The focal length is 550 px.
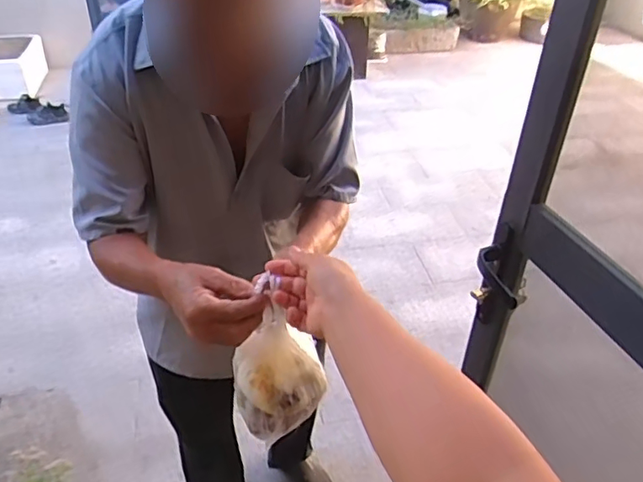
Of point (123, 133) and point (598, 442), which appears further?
point (598, 442)

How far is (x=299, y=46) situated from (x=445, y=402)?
1.752 ft

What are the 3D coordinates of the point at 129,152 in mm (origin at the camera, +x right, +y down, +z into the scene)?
(-272, -125, 778)

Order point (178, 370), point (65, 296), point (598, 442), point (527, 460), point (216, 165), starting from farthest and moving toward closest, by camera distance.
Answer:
point (65, 296) > point (598, 442) > point (178, 370) > point (216, 165) > point (527, 460)

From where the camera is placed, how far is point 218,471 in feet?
4.60

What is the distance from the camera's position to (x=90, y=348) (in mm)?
2026

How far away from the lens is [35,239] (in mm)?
2620

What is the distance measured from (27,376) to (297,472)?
3.365 feet

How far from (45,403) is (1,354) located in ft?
1.08

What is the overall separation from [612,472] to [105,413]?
60.04 inches

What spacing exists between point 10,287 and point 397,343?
2317mm

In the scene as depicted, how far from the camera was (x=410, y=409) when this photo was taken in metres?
0.39

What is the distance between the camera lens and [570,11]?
0.64 m

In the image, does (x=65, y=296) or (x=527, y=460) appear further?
(x=65, y=296)

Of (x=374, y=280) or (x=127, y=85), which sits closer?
(x=127, y=85)

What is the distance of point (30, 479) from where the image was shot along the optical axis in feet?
3.88

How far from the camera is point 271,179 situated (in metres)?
0.86

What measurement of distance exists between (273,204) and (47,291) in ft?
5.88

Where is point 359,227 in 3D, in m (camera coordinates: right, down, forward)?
(0.185, -0.068, 2.691)

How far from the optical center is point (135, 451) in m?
1.69

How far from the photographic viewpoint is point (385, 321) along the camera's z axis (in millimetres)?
474

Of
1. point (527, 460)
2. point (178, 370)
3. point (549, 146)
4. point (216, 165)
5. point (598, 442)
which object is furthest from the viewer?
point (598, 442)

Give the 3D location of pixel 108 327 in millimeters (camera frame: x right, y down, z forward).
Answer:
(-814, 330, 2108)
